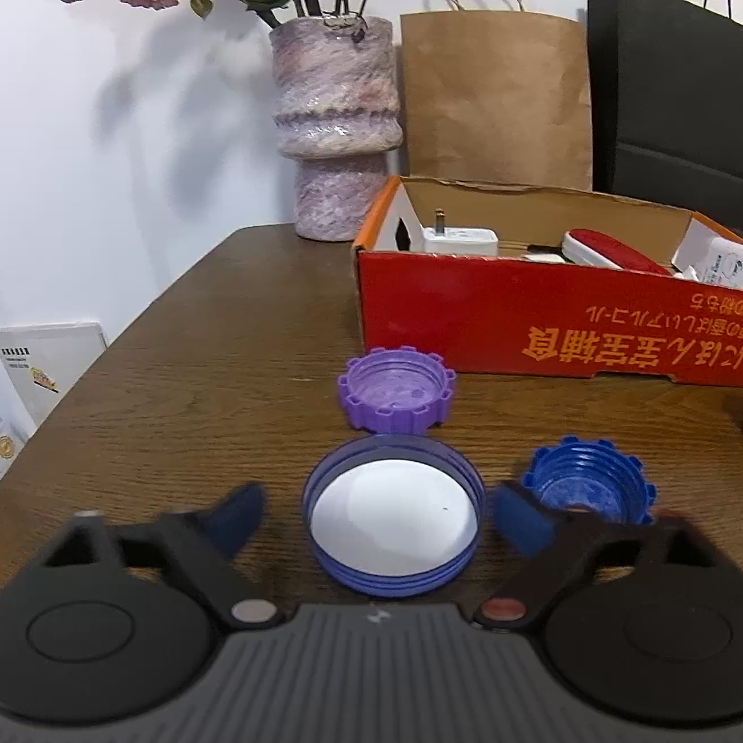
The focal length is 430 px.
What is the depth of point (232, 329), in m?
0.287
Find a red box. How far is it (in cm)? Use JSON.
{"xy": [566, 326], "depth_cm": 20.5}
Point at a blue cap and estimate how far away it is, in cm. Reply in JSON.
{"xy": [588, 486], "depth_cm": 14.8}
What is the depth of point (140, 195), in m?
0.517
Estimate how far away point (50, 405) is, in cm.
80.2
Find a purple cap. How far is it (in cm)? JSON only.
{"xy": [394, 395], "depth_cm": 19.5}
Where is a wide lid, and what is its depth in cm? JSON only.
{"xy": [394, 517], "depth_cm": 15.8}
